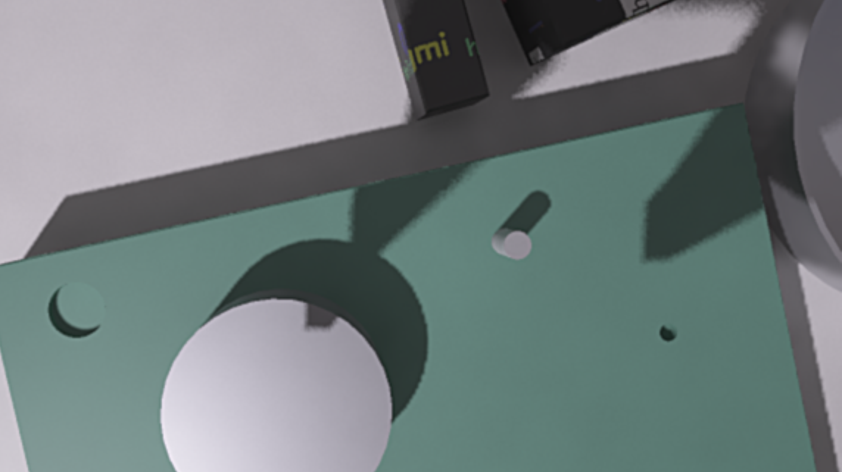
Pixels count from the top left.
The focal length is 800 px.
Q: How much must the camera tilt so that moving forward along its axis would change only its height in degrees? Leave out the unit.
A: 7
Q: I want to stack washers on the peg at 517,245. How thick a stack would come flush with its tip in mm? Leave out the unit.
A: 15
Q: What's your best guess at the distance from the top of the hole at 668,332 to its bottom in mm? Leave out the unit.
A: 4
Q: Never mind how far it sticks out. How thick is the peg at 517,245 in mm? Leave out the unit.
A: 7
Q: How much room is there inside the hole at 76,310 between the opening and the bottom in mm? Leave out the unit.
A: 3
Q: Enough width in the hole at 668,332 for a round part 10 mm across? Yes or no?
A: no
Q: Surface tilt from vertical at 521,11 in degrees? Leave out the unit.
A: 0
